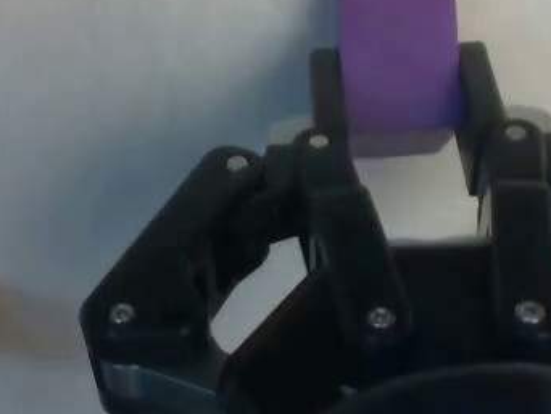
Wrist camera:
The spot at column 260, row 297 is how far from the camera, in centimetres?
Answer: Approximately 32.4 centimetres
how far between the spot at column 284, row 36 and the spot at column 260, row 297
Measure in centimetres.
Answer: Approximately 9.5 centimetres
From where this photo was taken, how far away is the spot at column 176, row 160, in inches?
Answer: Approximately 11.3 inches
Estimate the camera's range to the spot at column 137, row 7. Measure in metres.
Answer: Approximately 0.257 metres
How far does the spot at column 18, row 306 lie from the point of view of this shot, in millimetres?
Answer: Approximately 315 millimetres
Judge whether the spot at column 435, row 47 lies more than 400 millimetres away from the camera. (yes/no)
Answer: No
